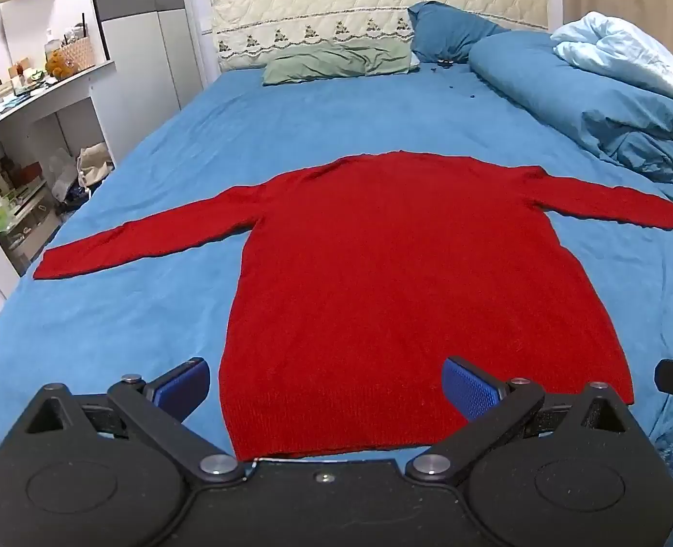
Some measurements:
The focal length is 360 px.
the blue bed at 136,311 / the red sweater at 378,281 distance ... 0.293 m.
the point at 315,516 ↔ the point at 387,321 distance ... 0.301 m.
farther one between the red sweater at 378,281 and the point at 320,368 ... The red sweater at 378,281.
